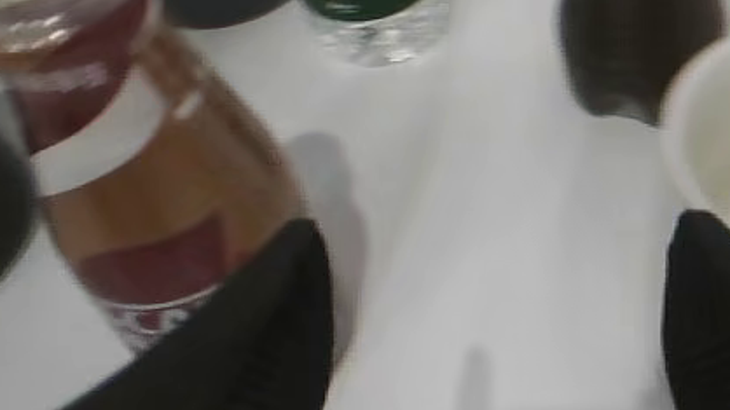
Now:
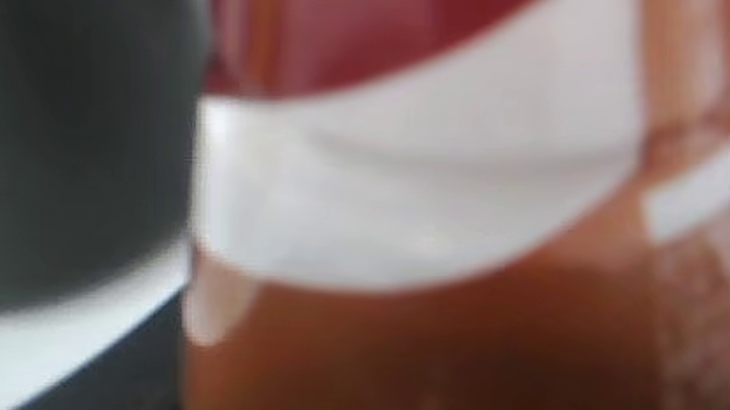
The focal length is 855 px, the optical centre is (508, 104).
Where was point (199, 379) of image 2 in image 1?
on the gripper
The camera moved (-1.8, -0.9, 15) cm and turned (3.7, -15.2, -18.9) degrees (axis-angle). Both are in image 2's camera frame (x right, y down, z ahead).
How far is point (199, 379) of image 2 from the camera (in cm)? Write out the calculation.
In image 1: it moves with the camera, so can't triangulate
Depth by eye ≈ 7.8 cm
